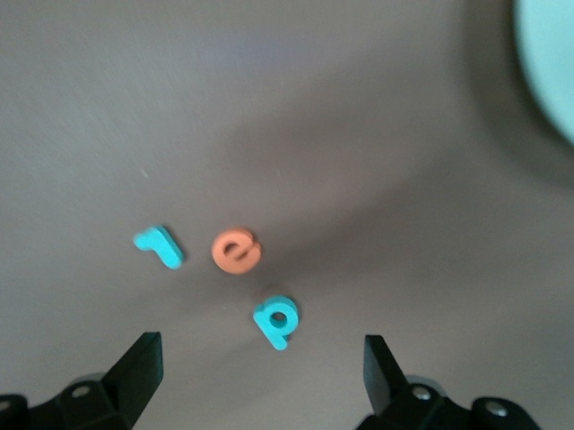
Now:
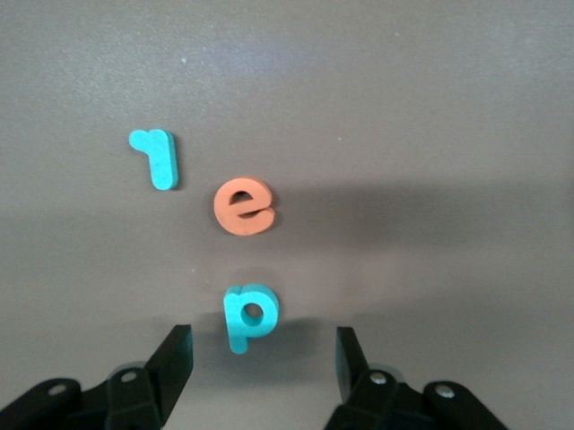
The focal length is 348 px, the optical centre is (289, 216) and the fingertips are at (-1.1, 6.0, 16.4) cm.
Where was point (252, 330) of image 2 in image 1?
[283, 329]
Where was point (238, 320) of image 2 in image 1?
[270, 327]
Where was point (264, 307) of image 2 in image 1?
[284, 312]
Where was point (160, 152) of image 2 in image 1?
[161, 244]
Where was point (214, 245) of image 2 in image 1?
[230, 285]
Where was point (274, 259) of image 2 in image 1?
[276, 275]
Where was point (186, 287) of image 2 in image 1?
[223, 320]
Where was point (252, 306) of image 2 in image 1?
[276, 314]
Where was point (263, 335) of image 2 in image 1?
[293, 330]
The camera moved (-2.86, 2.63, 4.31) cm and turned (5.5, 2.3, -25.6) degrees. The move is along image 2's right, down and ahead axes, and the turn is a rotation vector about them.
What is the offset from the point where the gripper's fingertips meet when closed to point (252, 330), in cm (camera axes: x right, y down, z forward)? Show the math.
Same point in image 1: (283, 329)
Lens distortion: small
Corrected for the turn = (283, 329) rotated by (-5.5, -2.3, 25.6) degrees = (211, 349)
Parallax in x = 211 − 252 = -41 px
Pixels from centre = 211 − 289 = -78 px
Depth = (focal length × move right − pixels from centre × move ahead) / parallax = (348 × (-2.86) − (-78) × 4.31) / (-41) = (-995.28 − (-336.18)) / (-41) = -659.1 / (-41) = 16.1 cm
Right of the camera = (x − centre x) × depth / focal length = (252 − 289) × 16.1 / 348 = -1.7 cm
Down from the camera = (y − centre y) × depth / focal length = (330 − 216) × 16.1 / 348 = 5.3 cm
From the fingertips = (right, down, depth) − fingertips = (-1.7, 5.3, 16.1) − (-1.1, 6.0, 16.4) = (-0.6, -0.7, -0.3) cm
If I closed now, would that point be between the fingertips? yes
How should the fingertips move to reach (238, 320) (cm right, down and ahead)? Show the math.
Same point in image 1: (270, 327)
Lens distortion: small
Corrected for the turn = (270, 327) rotated by (-5.5, -2.3, 25.6) degrees = (200, 341)
Parallax in x = 200 − 238 = -38 px
Pixels from centre = 200 − 289 = -89 px
Depth = (focal length × move right − pixels from centre × move ahead) / parallax = (348 × (-2.86) − (-89) × 4.31) / (-38) = (-995.28 − (-383.59)) / (-38) = -611.69 / (-38) = 16.1 cm
Right of the camera = (x − centre x) × depth / focal length = (238 − 289) × 16.1 / 348 = -2.4 cm
Down from the camera = (y − centre y) × depth / focal length = (320 − 216) × 16.1 / 348 = 4.8 cm
From the fingertips = (right, down, depth) − fingertips = (-2.4, 4.8, 16.1) − (-1.1, 6.0, 16.4) = (-1.3, -1.2, -0.3) cm
If I closed now, would that point be between the fingertips? maybe
